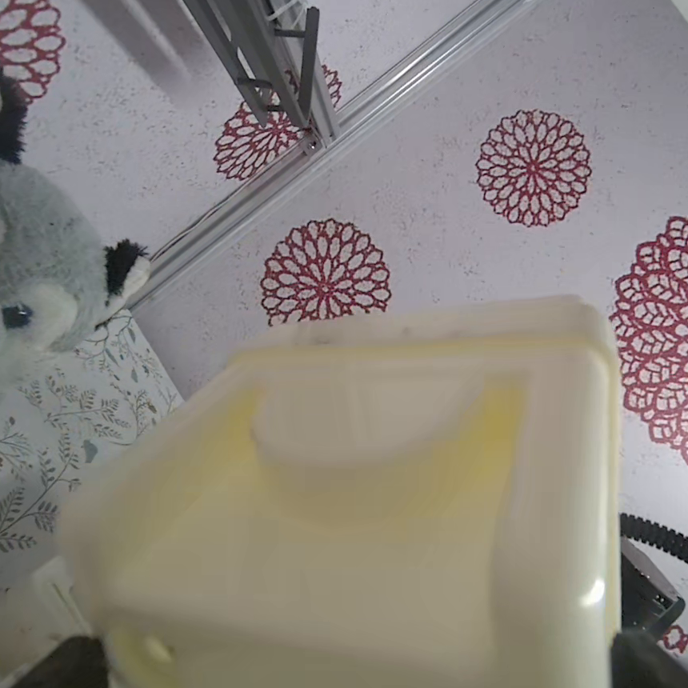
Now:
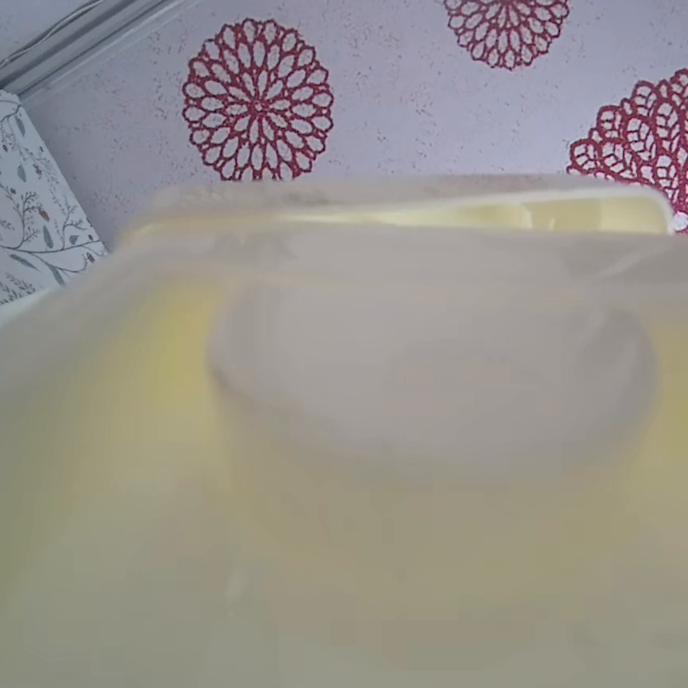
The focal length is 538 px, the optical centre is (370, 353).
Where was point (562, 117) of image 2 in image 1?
[602, 258]
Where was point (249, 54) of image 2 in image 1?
[314, 248]
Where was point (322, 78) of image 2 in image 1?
[377, 257]
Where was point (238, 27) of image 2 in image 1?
[303, 229]
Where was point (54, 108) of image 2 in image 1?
[156, 314]
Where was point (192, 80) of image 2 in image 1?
[268, 275]
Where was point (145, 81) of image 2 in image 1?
[231, 282]
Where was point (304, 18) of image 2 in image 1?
[358, 212]
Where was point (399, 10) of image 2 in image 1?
[440, 193]
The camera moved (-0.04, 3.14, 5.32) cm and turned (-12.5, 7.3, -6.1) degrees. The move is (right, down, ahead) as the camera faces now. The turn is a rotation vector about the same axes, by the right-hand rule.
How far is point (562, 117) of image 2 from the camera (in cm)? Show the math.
Match in image 1: (602, 258)
Lens distortion: small, but non-square pixels can throw off triangulation
Estimated depth ≈ 75.1 cm
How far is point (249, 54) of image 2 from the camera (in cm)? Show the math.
Match in image 1: (314, 248)
Lens distortion: small, but non-square pixels can throw off triangulation
Estimated depth ≈ 73.3 cm
